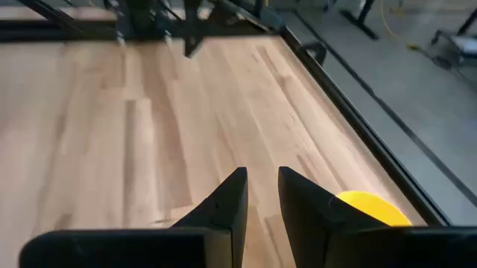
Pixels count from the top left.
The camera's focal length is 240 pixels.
Q1. Going by the picture from the wrist, should the gripper shift up or shift down to point at the small round yellow plastic bowl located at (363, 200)?
A1. down

Q2. The small round yellow plastic bowl, left of the hand or right of it?
A2. right

Q3. How much more forward travel do the fingers need to be level with the small round yellow plastic bowl in metres?
A3. 0.176 meters

